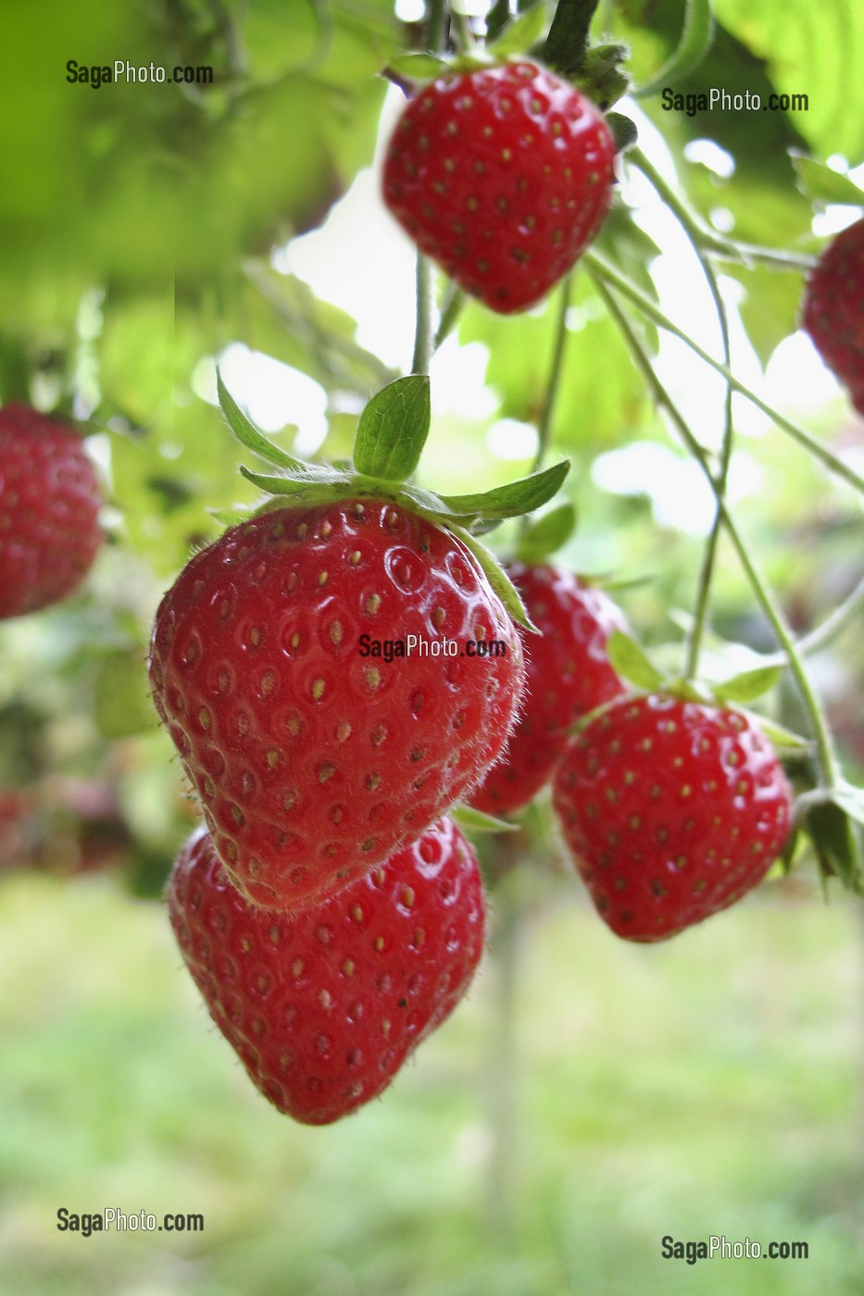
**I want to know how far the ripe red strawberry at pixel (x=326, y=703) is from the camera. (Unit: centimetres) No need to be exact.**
about 17 centimetres

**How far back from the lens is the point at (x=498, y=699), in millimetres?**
about 181 millimetres

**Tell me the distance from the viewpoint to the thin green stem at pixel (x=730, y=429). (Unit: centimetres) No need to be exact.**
about 22 centimetres

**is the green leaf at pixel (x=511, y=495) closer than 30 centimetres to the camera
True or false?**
true

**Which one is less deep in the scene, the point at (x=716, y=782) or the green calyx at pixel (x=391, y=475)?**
the green calyx at pixel (x=391, y=475)

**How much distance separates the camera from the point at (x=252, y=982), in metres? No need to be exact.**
about 0.20 metres

